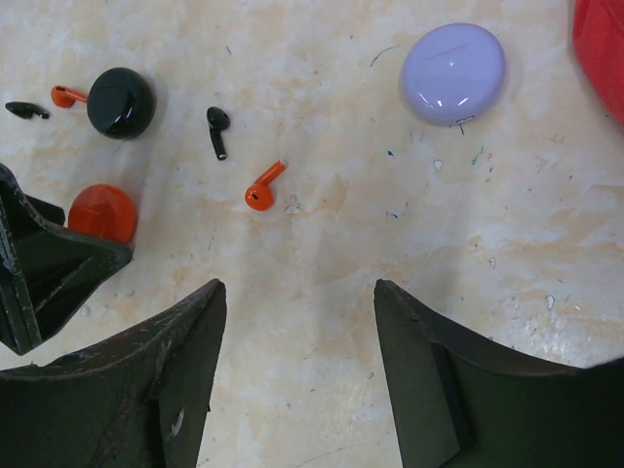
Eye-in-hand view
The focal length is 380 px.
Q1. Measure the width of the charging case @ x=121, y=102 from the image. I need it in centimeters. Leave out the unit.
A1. 4.9

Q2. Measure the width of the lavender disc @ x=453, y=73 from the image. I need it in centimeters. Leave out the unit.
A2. 4.8

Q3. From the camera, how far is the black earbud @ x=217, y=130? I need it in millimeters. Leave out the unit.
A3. 241

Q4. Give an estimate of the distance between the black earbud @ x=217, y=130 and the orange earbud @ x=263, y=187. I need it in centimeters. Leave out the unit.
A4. 5.4

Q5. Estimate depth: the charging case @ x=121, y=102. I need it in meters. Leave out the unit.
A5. 0.252

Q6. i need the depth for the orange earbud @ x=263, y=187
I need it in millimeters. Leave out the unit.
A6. 222

